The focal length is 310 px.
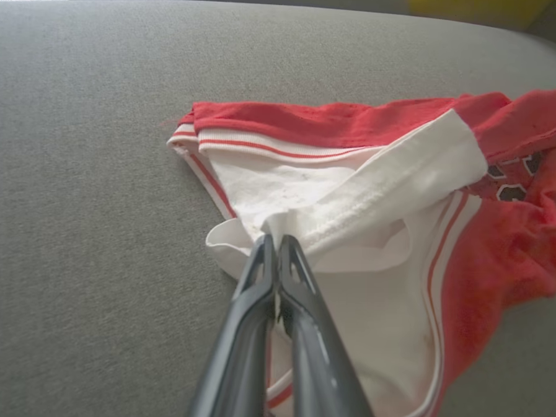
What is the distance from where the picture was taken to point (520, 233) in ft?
0.60

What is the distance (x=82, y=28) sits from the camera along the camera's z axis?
220mm

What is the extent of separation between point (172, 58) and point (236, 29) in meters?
0.07

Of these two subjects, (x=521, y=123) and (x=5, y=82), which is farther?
(x=521, y=123)

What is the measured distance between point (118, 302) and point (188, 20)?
23.8cm

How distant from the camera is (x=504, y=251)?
0.18 m

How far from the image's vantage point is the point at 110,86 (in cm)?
19.4

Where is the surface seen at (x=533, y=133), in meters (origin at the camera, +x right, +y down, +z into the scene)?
(0.196, -0.057, 0.225)

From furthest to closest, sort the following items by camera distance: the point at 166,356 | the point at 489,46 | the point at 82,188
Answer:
the point at 489,46 > the point at 82,188 > the point at 166,356

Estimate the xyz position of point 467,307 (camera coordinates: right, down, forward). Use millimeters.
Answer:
(99, 52, 159)

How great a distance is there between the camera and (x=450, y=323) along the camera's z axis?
0.15m

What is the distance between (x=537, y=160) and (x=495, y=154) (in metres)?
0.05

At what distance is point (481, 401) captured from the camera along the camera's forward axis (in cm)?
16.6

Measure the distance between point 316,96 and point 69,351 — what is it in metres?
0.22

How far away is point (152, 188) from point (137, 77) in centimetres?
9.3

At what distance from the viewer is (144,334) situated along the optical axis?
0.439 ft

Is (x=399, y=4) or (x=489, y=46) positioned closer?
(x=489, y=46)

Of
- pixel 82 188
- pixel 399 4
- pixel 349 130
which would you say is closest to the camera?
pixel 82 188

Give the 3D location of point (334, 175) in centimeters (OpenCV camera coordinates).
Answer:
(3.0, -1.8, 16.4)

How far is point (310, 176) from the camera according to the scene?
165mm

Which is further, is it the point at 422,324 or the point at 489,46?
the point at 489,46

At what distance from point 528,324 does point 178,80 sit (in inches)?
11.27

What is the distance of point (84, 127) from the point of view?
0.17 metres
